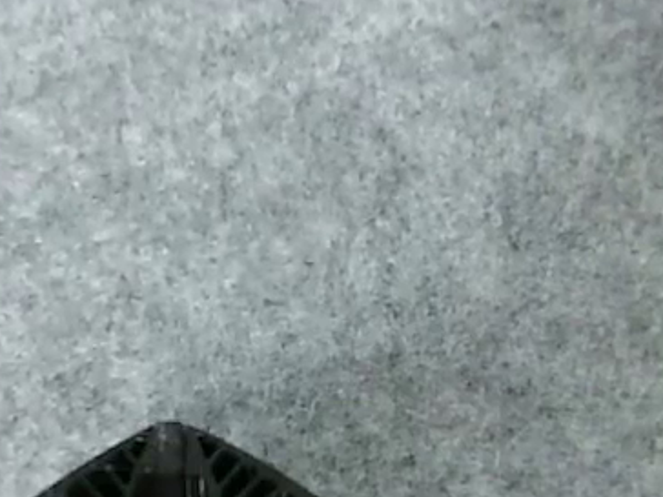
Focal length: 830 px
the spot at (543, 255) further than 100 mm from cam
yes
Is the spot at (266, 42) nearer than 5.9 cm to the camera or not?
no
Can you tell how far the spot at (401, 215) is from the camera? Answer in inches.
5.3
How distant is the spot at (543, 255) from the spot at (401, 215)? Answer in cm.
2.3
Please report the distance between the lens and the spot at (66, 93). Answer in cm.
13.1
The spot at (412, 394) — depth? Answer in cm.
13.0
